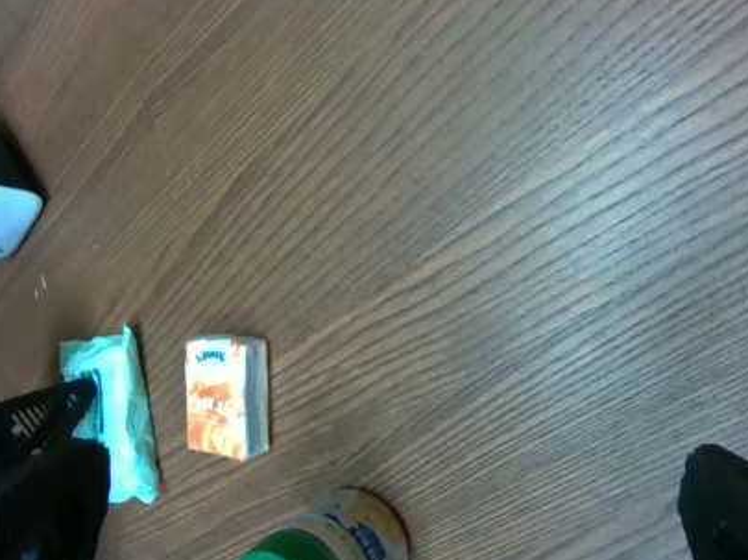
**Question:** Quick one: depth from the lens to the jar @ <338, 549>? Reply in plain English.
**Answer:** 307 millimeters from the camera.

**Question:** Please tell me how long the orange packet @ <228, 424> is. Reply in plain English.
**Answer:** 76 millimeters.

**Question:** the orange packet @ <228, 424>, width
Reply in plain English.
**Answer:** 54 millimeters or so.

